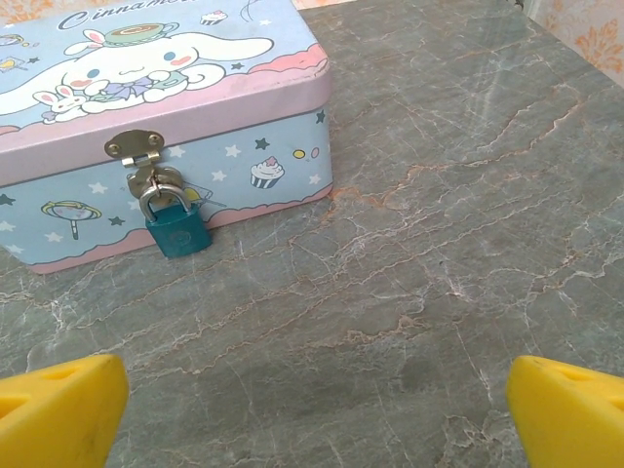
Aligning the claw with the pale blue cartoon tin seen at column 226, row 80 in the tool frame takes 4 centimetres to the left and 6 centimetres up.
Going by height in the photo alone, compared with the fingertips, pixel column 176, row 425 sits lower.
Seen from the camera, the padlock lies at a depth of 18 centimetres.
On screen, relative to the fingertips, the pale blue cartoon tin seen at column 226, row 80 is higher.
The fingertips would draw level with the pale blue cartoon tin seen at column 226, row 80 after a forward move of 10 centimetres.
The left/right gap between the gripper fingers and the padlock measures 7 centimetres to the left.
